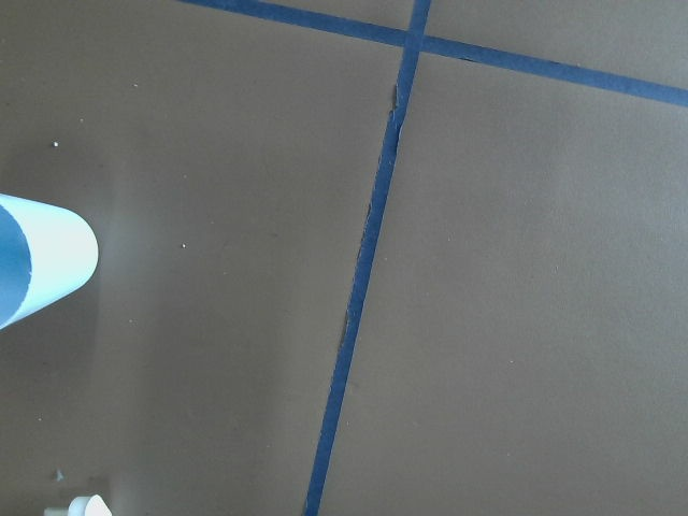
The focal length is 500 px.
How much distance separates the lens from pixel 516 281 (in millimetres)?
324

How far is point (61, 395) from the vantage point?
0.339m

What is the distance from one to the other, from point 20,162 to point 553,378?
0.379 metres

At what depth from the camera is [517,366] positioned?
1.078 feet

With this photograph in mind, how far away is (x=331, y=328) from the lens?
0.330m

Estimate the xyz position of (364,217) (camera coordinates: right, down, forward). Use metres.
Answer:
(0.013, -0.025, 0.323)

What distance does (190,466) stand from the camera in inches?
13.44

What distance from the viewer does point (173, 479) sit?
1.124 feet

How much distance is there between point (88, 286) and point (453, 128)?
0.857 ft

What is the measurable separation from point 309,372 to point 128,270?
138mm

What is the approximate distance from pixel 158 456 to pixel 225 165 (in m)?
0.204

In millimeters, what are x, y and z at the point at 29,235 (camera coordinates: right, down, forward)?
(-157, -10, 247)

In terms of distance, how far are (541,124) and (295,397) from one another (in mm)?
239

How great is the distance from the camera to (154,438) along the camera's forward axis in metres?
0.340

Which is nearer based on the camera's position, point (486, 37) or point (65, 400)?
point (486, 37)

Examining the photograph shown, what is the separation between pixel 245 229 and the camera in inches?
12.82

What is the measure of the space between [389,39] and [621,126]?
15.6 cm

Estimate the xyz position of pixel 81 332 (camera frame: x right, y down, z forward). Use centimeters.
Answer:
(-17.8, 5.2, 33.5)

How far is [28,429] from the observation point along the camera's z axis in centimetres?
34.2

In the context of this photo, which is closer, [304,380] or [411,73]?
[411,73]
